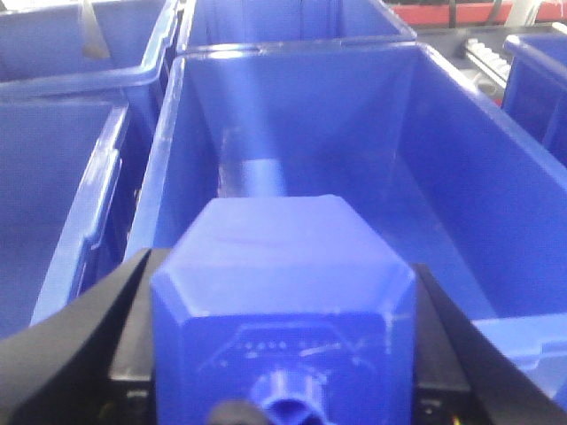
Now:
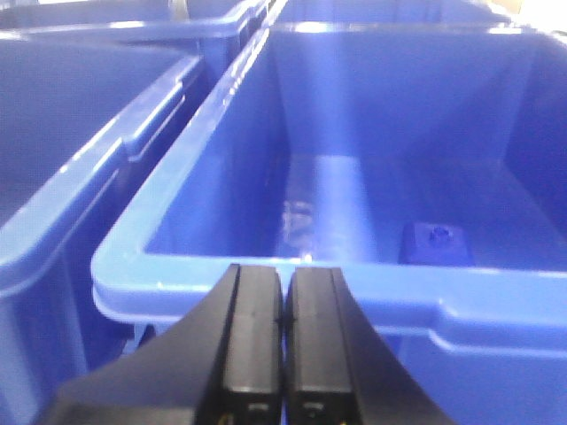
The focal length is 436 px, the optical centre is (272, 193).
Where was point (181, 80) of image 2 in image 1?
[115, 145]
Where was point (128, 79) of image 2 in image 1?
[61, 129]
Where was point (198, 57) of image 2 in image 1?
[124, 109]
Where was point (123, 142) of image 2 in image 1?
[85, 237]
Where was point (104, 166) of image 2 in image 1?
[77, 266]
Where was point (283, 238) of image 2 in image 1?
hidden
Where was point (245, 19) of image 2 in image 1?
[161, 56]
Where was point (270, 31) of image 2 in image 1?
[186, 58]
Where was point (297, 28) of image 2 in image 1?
[210, 54]
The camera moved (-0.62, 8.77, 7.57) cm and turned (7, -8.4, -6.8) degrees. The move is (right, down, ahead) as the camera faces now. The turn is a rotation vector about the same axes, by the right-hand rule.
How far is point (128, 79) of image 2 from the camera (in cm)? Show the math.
Match in image 1: (61, 129)
Lens distortion: small
Corrected for the turn = (61, 129) rotated by (-7, 8.4, 6.8) degrees = (142, 166)
Disparity in y = 166 - 79 = 87 px
Pixels from centre = 166 - 193 = -27 px
Depth = (focal length × move down - pixels from centre × move ahead) / disparity = (436 × 8.77 - (-27) × 7.57) / 87 = (3823.72 - (-204.39)) / 87 = 4028.11 / 87 = 46.3 cm
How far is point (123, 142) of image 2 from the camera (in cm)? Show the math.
Match in image 1: (85, 237)
Lens distortion: small
Corrected for the turn = (85, 237) rotated by (-7, 8.4, 6.8) degrees = (147, 270)
Disparity in y = 270 - 142 = 128 px
Pixels from centre = 270 - 193 = 77 px
Depth = (focal length × move down - pixels from centre × move ahead) / disparity = (436 × 8.77 - 77 × 7.57) / 128 = (3823.72 - 582.89) / 128 = 3240.83 / 128 = 25.3 cm
